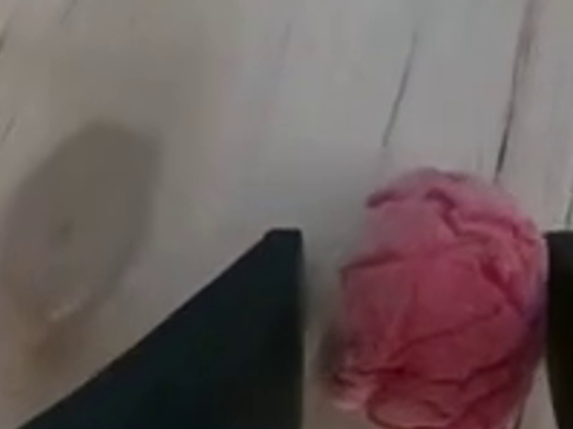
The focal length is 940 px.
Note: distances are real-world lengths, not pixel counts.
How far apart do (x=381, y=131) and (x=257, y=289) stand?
2.4 centimetres

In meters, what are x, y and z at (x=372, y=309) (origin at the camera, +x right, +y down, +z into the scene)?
(0.008, 0.009, 0.089)

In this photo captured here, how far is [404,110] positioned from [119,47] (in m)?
0.03

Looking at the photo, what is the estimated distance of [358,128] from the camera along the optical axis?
0.338ft

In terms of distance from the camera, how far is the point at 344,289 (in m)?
0.09

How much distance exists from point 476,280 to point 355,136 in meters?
0.02

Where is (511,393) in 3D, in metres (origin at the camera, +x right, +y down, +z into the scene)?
(0.021, 0.017, 0.090)

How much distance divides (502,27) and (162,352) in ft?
0.18

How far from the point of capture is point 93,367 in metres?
0.10

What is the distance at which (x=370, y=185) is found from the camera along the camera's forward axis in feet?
0.33

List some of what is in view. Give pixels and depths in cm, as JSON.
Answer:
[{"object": "pink raspberry", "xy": [436, 312], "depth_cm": 8.8}]

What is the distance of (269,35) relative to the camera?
0.343 feet

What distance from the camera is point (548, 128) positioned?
4.04 inches

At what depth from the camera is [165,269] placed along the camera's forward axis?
0.10 metres

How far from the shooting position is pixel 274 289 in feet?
0.30
